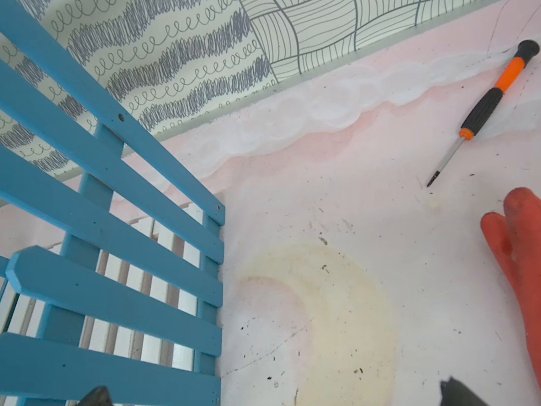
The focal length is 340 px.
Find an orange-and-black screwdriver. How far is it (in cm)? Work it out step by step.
Position in the image: (528, 48)
Edges: (429, 179), (534, 41)
Apparent size = √((534 - 429)² + (179 - 41)²) = 173 px
Real size ≈ 13.6 cm
Distance = focal length · real size / apparent size = 340 · 13.6 / 173 = 26.7 cm
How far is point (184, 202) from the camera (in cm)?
37.0
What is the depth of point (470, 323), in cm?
21.6
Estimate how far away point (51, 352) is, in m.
0.15
